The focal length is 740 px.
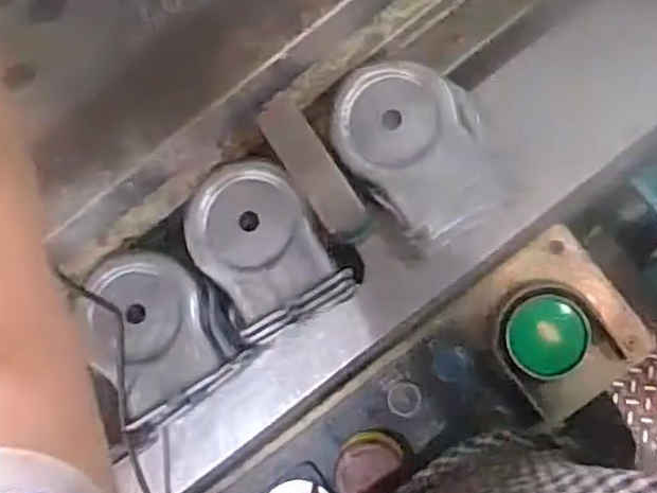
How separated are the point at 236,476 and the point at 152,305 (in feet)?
0.617

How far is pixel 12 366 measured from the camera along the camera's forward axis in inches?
9.71

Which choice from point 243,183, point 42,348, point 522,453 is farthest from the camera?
point 243,183

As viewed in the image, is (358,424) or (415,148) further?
(358,424)

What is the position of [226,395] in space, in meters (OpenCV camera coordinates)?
(-0.084, 0.125, 0.633)

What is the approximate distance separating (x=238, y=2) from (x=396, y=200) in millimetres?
180

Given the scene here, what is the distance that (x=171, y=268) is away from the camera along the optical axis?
587 millimetres

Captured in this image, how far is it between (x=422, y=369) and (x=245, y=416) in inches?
6.17

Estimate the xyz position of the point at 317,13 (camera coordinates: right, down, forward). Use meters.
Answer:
(-0.007, -0.158, 0.512)

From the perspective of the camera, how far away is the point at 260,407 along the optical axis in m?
0.629

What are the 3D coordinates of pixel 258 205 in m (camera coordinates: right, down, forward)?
(-0.053, -0.031, 0.576)

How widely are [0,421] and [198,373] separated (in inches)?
12.96

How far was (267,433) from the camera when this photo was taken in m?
0.629

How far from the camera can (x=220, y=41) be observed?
0.507 m

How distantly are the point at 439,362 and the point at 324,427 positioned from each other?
117 mm

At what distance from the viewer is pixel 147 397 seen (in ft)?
1.863

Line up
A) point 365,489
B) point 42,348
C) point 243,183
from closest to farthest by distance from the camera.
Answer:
point 42,348, point 243,183, point 365,489

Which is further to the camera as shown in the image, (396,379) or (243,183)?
(396,379)

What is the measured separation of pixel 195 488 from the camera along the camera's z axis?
2.062ft

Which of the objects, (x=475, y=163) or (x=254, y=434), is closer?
(x=475, y=163)

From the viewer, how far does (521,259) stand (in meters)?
0.644

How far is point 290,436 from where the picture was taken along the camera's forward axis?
66.2 cm

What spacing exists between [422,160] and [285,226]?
0.115 metres
